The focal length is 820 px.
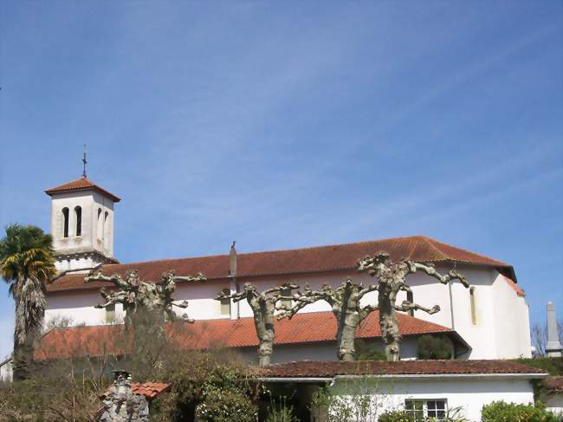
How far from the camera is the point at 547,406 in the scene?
1030 inches

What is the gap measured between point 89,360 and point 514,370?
13.0 m

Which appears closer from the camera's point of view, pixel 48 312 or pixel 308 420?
pixel 308 420

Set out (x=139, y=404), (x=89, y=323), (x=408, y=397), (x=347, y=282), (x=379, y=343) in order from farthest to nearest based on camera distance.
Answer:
(x=89, y=323) > (x=379, y=343) > (x=347, y=282) > (x=408, y=397) > (x=139, y=404)

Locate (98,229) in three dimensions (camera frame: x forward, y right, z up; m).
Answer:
(57.69, -12.89, -1.28)

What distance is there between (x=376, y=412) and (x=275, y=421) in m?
2.67

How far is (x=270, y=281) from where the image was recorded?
46.5 m

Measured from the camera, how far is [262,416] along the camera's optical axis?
23.5m

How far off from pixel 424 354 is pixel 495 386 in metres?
14.6

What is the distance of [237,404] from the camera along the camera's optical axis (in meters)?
22.5

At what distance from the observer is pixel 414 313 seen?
4262cm

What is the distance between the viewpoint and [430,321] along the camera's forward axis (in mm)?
42500

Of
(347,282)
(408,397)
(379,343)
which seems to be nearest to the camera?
(408,397)

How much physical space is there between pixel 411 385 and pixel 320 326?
63.7ft

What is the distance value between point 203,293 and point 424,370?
26.0 metres

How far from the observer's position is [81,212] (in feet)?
189

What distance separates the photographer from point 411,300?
43031 millimetres

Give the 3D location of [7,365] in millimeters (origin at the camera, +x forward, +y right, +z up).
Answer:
(40906, -13682, -7695)

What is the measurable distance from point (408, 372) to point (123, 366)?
28.4ft

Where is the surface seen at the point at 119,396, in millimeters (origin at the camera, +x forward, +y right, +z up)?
(17781, -3505, -4021)

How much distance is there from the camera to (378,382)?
22250 millimetres

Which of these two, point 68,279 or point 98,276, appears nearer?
point 98,276

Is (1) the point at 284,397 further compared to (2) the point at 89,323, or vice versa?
(2) the point at 89,323
